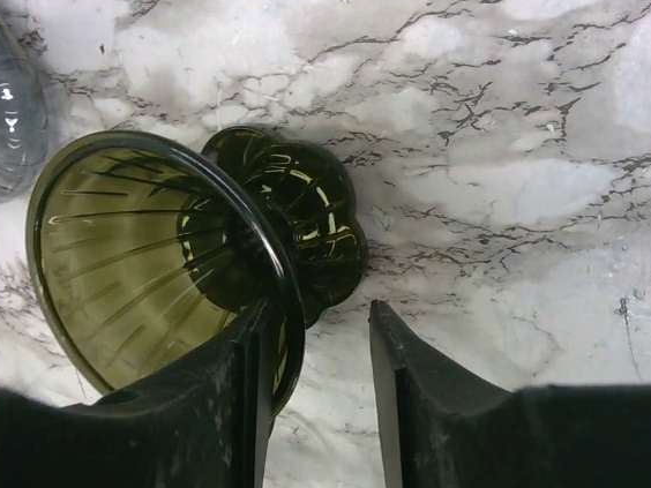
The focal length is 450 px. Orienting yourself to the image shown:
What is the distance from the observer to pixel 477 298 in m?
0.188

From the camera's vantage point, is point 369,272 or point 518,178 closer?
point 518,178

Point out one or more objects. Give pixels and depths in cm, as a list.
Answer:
- white marbled counter (521, 145): 16.4 cm

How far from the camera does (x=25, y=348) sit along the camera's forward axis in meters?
0.332

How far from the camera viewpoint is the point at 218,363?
91 millimetres

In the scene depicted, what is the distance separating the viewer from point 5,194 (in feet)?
0.829

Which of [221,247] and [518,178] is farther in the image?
[221,247]

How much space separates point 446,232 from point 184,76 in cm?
13.8

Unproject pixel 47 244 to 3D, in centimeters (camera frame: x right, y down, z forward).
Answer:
(-9.6, 0.0, 15.8)

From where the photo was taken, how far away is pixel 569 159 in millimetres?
159

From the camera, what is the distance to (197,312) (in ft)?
0.644

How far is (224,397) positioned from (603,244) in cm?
14.8

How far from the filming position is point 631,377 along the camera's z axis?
6.81 inches

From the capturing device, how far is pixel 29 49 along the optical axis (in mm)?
241

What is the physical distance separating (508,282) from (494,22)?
0.319ft

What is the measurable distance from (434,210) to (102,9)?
0.181 m

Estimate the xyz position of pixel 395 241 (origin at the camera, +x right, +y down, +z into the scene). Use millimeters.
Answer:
(30, -1, 195)

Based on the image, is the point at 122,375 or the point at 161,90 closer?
the point at 122,375
